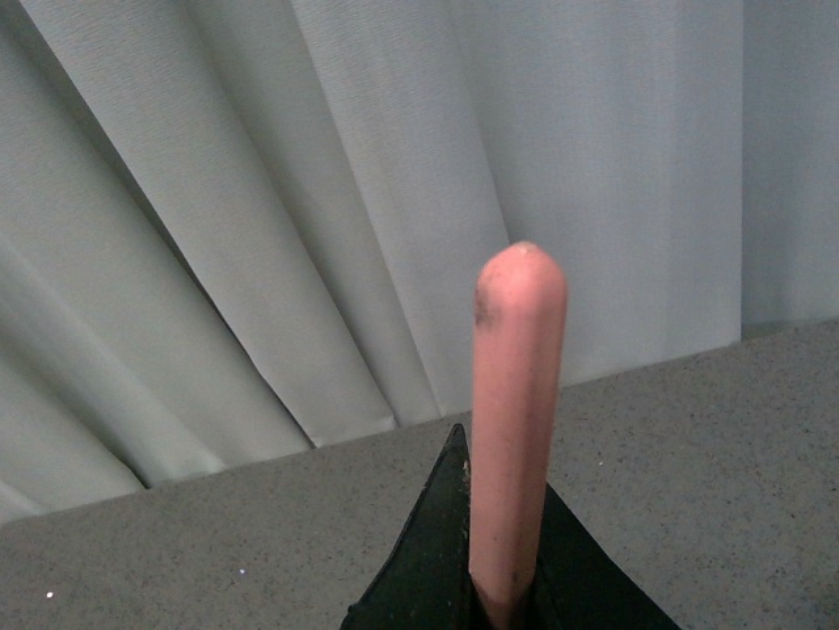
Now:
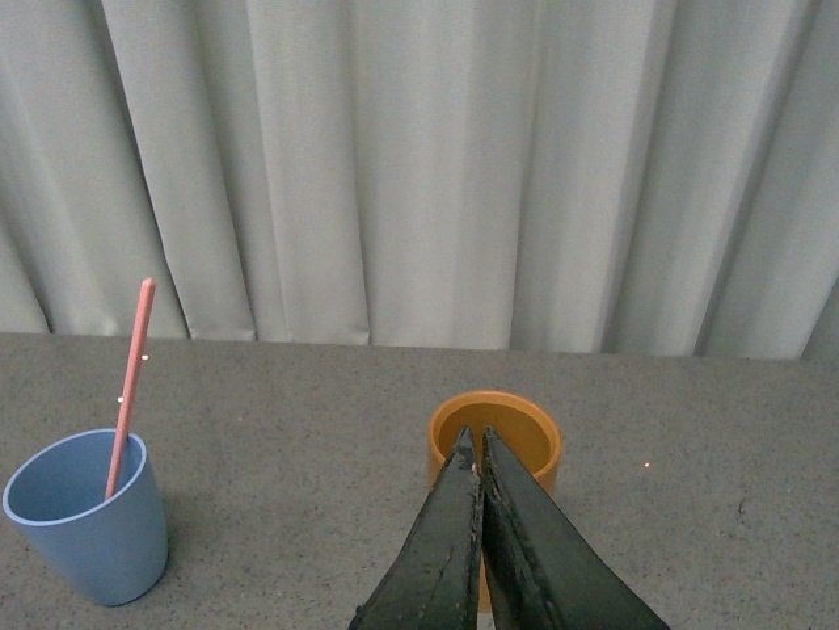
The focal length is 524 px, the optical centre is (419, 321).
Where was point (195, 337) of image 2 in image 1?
[321, 445]
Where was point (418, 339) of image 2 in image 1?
[615, 361]
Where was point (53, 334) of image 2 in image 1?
[148, 488]
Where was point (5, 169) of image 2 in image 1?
[18, 322]
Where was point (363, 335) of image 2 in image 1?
hidden
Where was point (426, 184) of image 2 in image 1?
[605, 152]
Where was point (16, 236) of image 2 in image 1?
[63, 394]
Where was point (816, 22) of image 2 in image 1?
out of view
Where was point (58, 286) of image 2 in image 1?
[134, 434]
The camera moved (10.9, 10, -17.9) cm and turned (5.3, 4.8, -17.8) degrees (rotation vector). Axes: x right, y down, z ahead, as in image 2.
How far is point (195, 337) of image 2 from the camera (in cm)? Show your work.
In image 1: (321, 445)
Lens distortion: small
With the camera's turn undone = (321, 445) rotated by (-5.3, -4.8, 17.8) degrees = (230, 455)
Shift in y = 455 − 337 = 118 px
Pixels from centre = 455 − 321 = 134 px
Depth = (focal length × move down − pixels from centre × move ahead) ÷ shift = (524 × 10 − 134 × (-17.9)) ÷ 118 = (5240 − (-2398.6)) ÷ 118 = 7638.6 ÷ 118 = 64.7 cm
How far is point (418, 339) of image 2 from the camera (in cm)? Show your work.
In image 1: (615, 361)
Lens distortion: small
With the camera's turn undone = (615, 361) rotated by (-5.3, -4.8, 17.8) degrees = (541, 459)
Shift in x = 541 − 418 = 123 px
Pixels from centre = 541 − 419 = 122 px
Depth = (focal length × move right − pixels from centre × move ahead) ÷ shift = (524 × 10.9 − 122 × (-17.9)) ÷ 123 = (5711.6 − (-2183.8)) ÷ 123 = 7895.4 ÷ 123 = 64.2 cm
